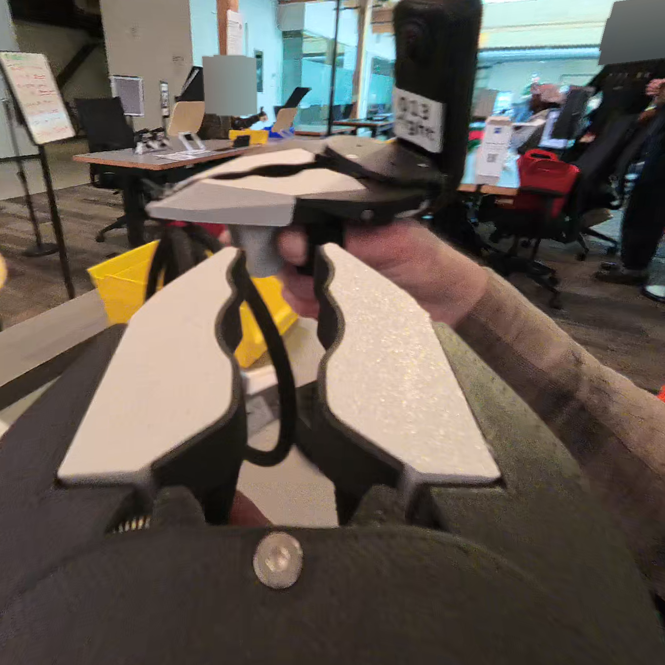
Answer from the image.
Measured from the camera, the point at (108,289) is 56.7 centimetres away.
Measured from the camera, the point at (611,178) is 293.0 centimetres away.
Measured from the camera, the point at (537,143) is 280.4 centimetres away.
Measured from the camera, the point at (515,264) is 275.2 centimetres away.
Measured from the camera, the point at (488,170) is 180.7 centimetres away.
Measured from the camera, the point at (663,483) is 27.6 centimetres away.
